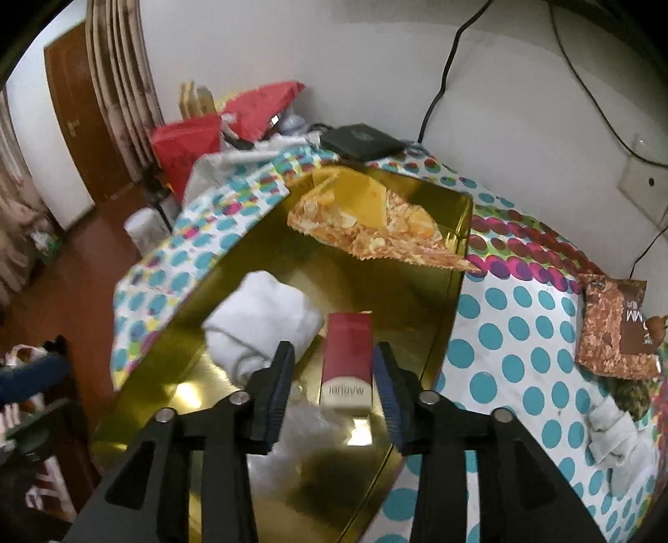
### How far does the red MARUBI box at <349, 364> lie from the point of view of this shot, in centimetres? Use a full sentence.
The z-distance from the camera to the red MARUBI box at <349, 364> is 14 centimetres.

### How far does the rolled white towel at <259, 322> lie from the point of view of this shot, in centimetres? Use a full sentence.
The z-distance from the camera to the rolled white towel at <259, 322> is 14 centimetres.

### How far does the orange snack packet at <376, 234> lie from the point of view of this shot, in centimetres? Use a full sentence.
The z-distance from the camera to the orange snack packet at <376, 234> is 14 centimetres.

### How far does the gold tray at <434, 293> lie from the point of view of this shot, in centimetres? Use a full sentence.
The z-distance from the camera to the gold tray at <434, 293> is 21 centimetres.

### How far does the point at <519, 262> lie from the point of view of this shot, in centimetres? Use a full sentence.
The z-distance from the camera to the point at <519, 262> is 23 centimetres.

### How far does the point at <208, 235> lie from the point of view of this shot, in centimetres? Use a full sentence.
The z-distance from the camera to the point at <208, 235> is 27 centimetres.

